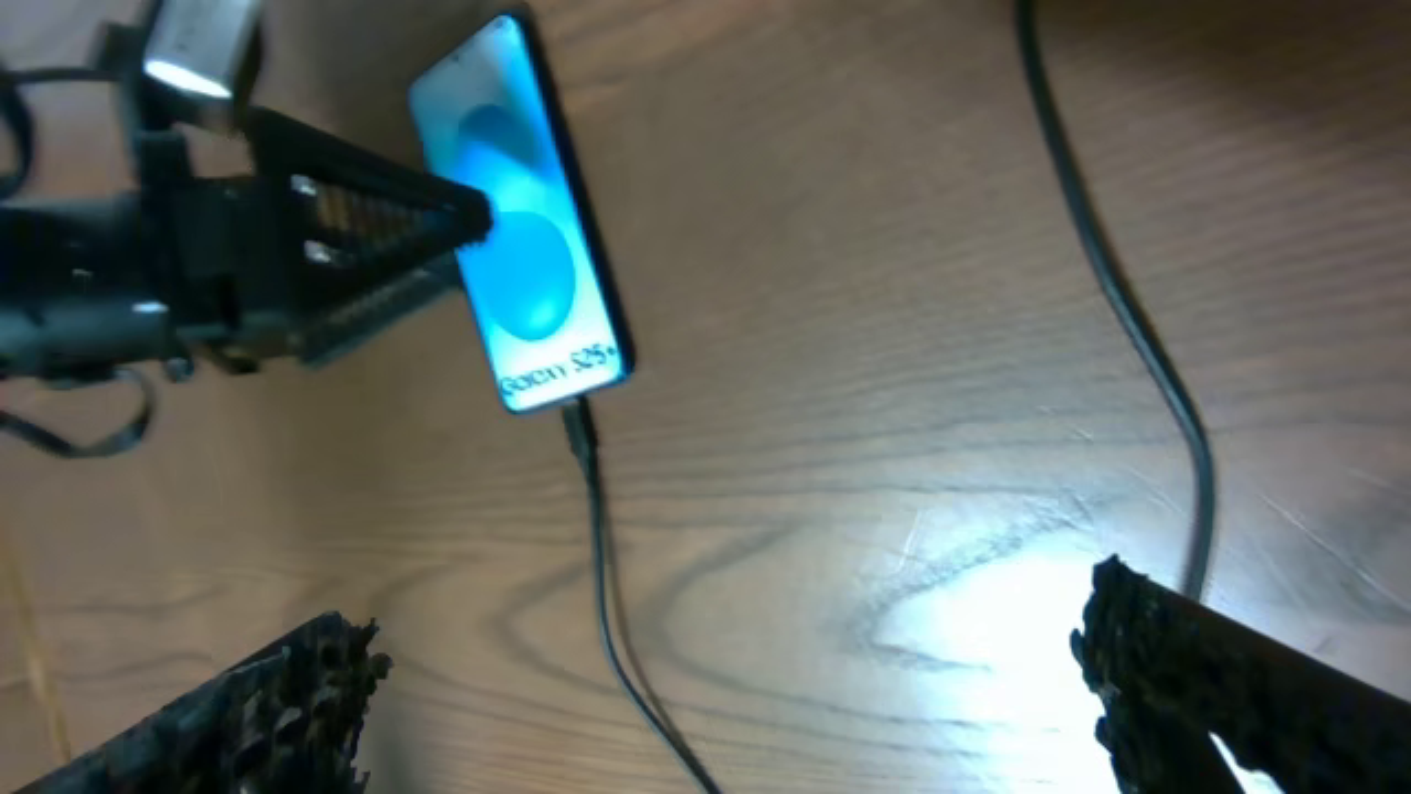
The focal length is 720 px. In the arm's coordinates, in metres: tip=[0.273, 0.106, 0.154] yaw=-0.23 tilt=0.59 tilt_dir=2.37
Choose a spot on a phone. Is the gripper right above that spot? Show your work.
Phone: at (492, 129)
Spot straight below the gripper: (950, 439)
Gap right in the picture: about -0.187 m
Gap up in the picture: about 0.116 m
Picture right, in the arm's axes = (cos(yaw), sin(yaw)) = (cos(-0.23), sin(-0.23)) = (0.974, -0.228)
Picture up, in the arm's axes = (-sin(yaw), cos(yaw)) = (0.228, 0.974)
Move = gap right * picture right + gap up * picture up = -0.187 * (0.974, -0.228) + 0.116 * (0.228, 0.974) = (-0.156, 0.156) m
New position = tip + move = (0.273, 0.106) + (-0.156, 0.156) = (0.117, 0.262) m
Length of the move = sqrt((-0.156)^2 + 0.156^2) = 0.221 m
Lined up (within 0.02 m)? 0.221 >= 0.02, so no
